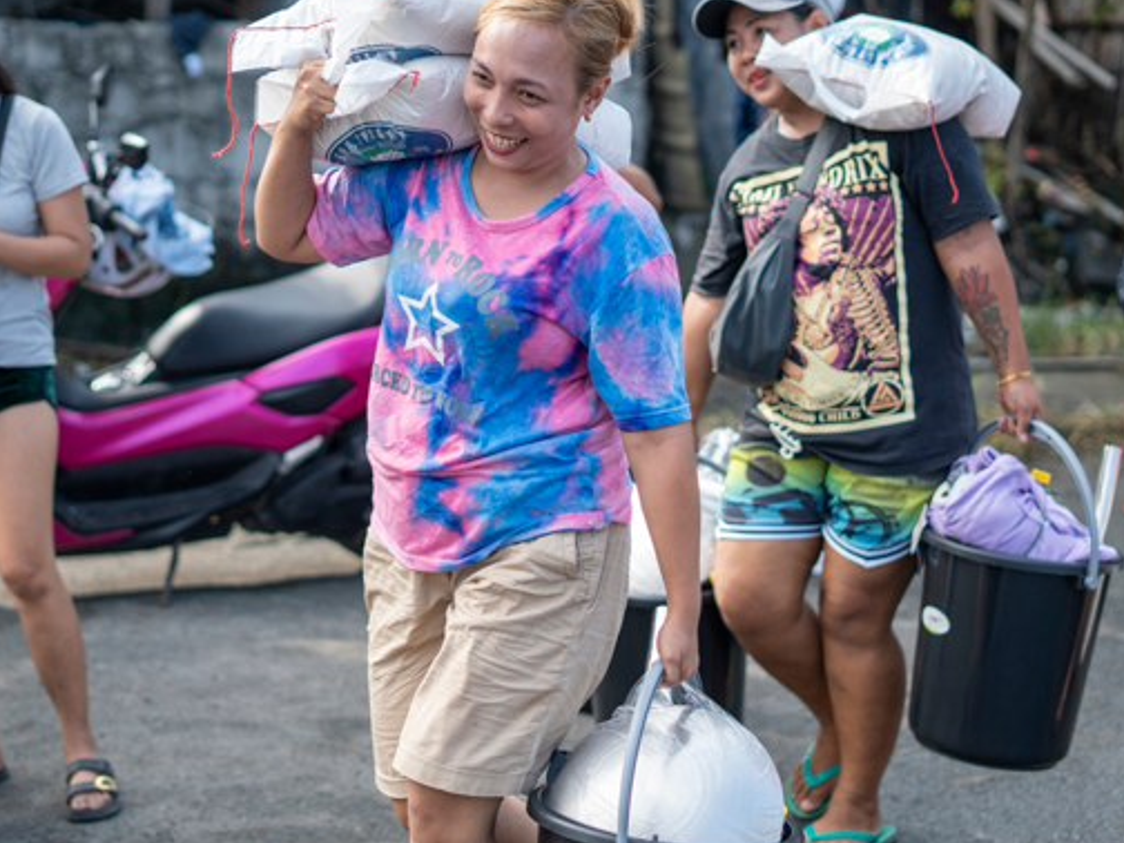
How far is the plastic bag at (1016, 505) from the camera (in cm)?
314.1
